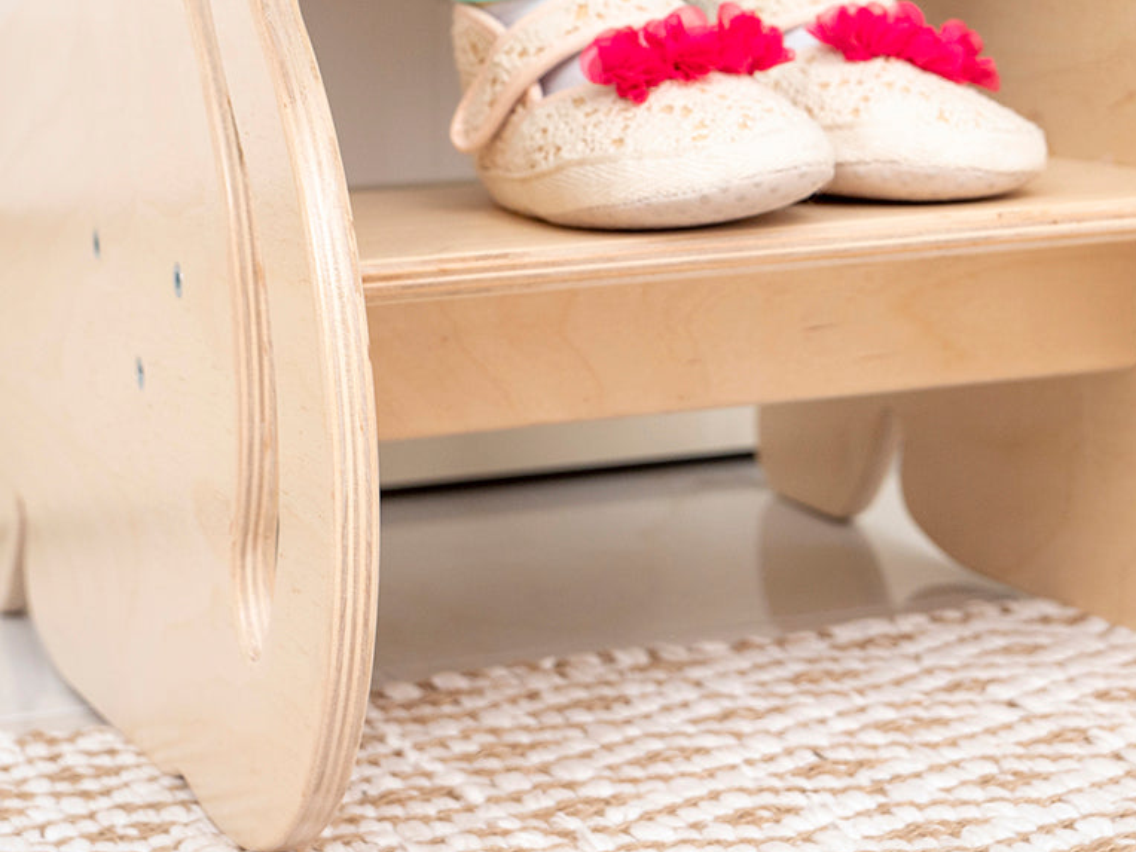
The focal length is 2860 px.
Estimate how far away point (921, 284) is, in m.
1.168
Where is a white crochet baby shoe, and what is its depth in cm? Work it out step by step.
Position in the image: (641, 131)
Endpoints: (460, 75), (831, 158)
Span in pixels = √((831 − 460)² + (158 − 75)²) = 380 px
True span ≈ 13.2 cm
Distance from the camera = focal length × true span / span in pixels = 2860 × 13.2 / 380 = 99.3 cm
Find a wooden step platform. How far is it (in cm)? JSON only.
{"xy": [762, 295], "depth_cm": 114.9}
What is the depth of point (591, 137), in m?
0.989
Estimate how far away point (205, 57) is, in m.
0.957
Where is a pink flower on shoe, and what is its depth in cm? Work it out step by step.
Position in the image: (681, 51)
Endpoints: (580, 66), (782, 34)
Span in pixels = √((782 − 580)² + (66 − 34)²) = 205 px
True span ≈ 7.1 cm
Distance from the camera = focal length × true span / span in pixels = 2860 × 7.1 / 205 = 99.1 cm
